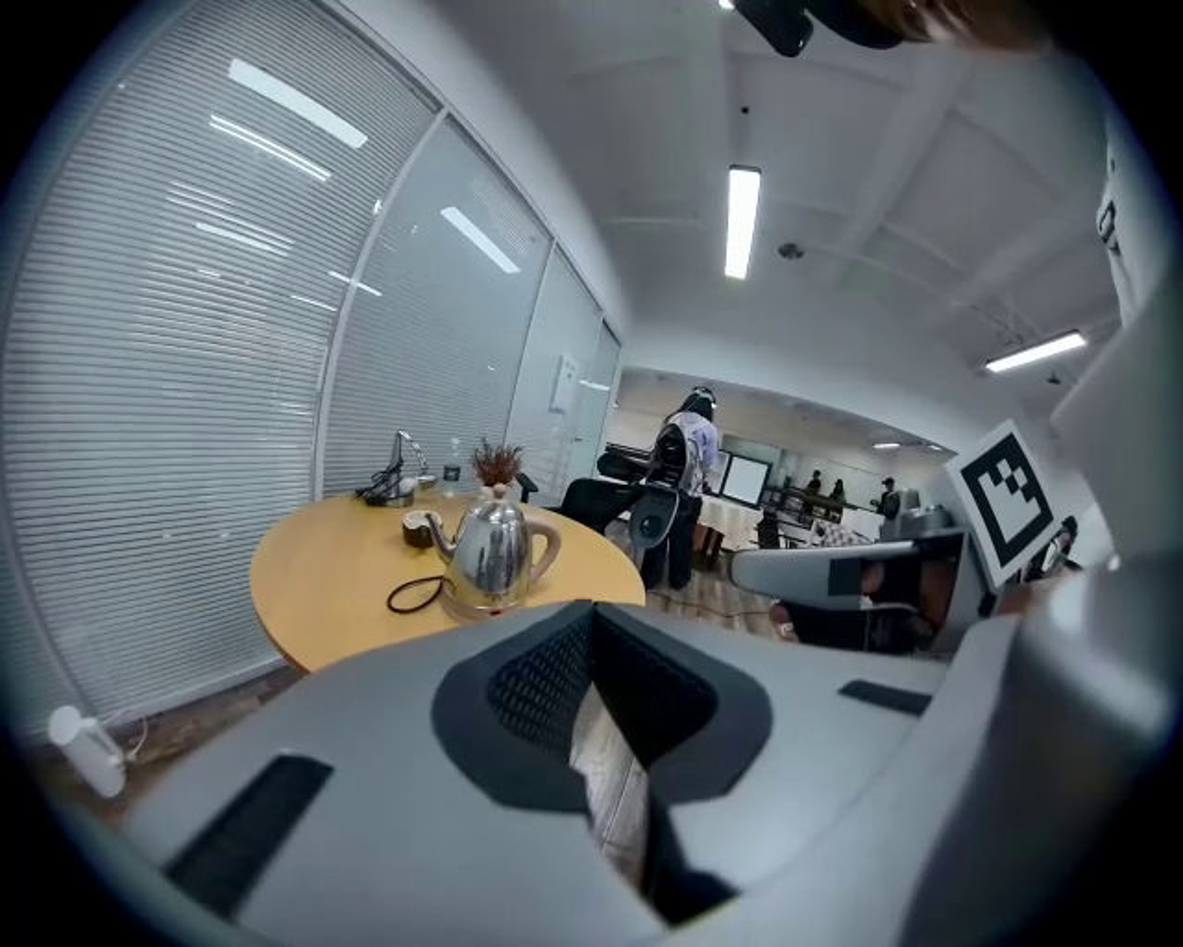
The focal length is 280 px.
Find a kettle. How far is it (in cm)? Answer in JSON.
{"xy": [490, 574], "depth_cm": 42.1}
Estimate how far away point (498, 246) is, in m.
1.188
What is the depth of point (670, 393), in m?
4.043
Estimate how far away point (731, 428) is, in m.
4.293
